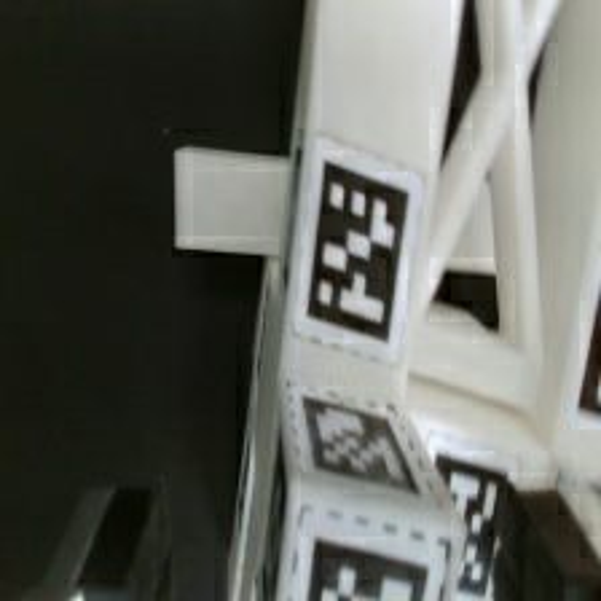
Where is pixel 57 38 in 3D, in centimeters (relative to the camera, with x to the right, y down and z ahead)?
(-10.1, -5.9, 17.4)

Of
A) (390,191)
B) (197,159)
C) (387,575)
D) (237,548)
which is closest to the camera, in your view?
(387,575)

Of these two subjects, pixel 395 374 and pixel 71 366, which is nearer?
pixel 395 374

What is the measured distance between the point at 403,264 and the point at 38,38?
0.530ft

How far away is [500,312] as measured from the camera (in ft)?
0.386

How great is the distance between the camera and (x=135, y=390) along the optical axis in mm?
196

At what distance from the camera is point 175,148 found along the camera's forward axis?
184 millimetres

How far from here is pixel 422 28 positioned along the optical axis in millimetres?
89

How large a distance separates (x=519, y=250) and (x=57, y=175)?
0.579 feet

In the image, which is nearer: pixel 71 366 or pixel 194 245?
pixel 194 245

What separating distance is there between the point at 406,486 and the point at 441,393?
0.039 metres

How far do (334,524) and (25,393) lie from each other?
179 millimetres

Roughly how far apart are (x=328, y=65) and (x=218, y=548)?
16.4 centimetres

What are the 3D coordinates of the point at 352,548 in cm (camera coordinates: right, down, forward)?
(0.8, 2.3, 6.9)

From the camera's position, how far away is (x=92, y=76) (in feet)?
0.581

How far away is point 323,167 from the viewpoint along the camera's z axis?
0.091 m

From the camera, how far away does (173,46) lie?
0.587 feet

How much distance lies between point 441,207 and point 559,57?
0.134 ft

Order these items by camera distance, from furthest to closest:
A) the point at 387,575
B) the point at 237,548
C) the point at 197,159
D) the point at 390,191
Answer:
the point at 237,548 → the point at 197,159 → the point at 390,191 → the point at 387,575

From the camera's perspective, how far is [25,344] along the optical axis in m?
0.188

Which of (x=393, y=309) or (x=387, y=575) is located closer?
(x=387, y=575)

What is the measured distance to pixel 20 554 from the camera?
0.200 metres

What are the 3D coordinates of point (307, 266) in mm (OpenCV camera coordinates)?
(1, -4, 93)
